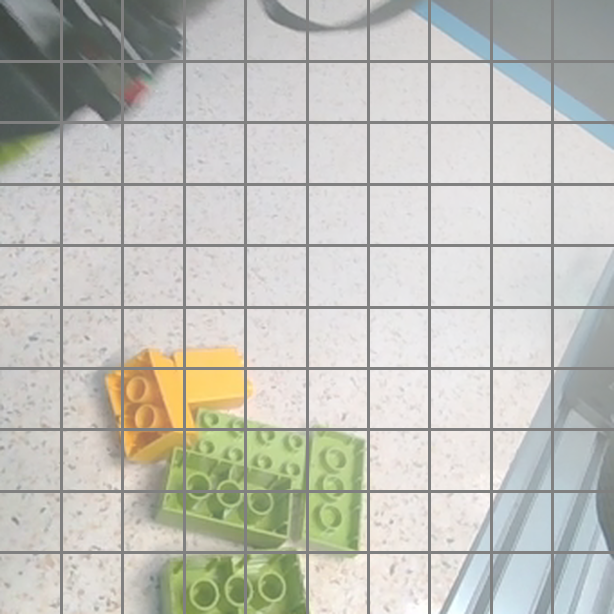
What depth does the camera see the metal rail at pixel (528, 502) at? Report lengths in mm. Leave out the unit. 419
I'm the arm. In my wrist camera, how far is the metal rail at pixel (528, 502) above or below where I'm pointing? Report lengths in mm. down 272
